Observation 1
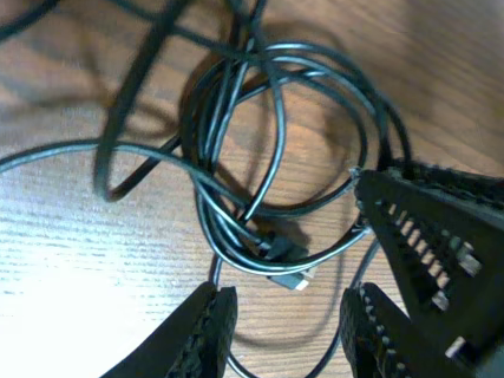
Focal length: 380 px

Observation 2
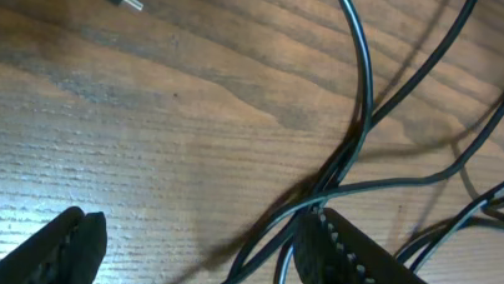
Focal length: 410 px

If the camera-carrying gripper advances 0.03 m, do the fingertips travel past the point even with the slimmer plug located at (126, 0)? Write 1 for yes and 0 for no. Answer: 0
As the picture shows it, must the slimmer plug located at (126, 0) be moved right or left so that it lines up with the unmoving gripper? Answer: right
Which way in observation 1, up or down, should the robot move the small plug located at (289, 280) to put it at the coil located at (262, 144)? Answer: up
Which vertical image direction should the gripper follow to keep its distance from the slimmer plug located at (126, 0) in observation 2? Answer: down
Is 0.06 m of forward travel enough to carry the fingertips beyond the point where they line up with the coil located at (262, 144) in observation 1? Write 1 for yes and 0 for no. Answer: 0
